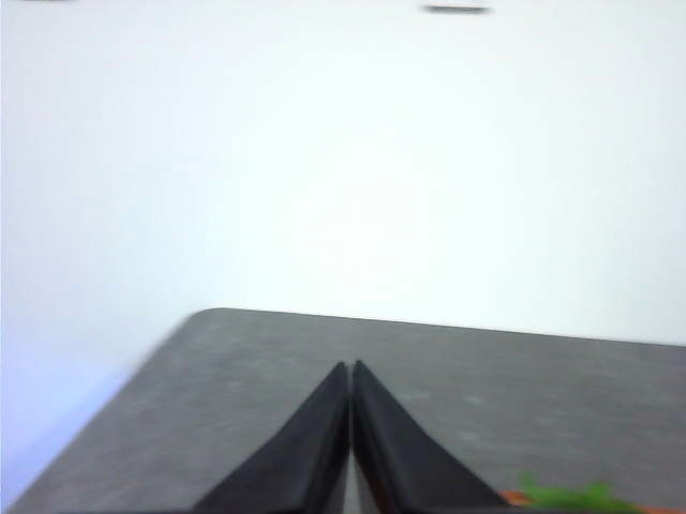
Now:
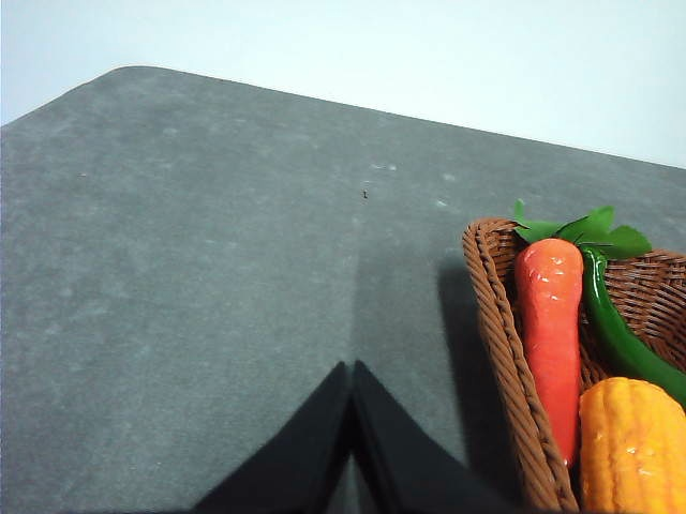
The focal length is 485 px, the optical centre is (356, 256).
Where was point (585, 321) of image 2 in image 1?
out of view
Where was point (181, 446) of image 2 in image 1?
out of view
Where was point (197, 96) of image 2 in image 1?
[254, 337]
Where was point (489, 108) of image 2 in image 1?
[506, 311]
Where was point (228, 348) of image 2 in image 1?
out of view
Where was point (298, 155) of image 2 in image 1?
hidden
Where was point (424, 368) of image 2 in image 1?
out of view
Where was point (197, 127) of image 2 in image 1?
[255, 376]
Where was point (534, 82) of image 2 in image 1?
[542, 287]
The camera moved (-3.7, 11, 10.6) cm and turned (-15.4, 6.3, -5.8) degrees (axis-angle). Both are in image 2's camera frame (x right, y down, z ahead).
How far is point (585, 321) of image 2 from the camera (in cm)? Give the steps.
In image 1: out of view, so can't triangulate
Estimated depth ≈ 31.8 cm
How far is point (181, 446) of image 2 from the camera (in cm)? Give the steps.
In image 1: out of view, so can't triangulate
Estimated depth ≈ 22.9 cm
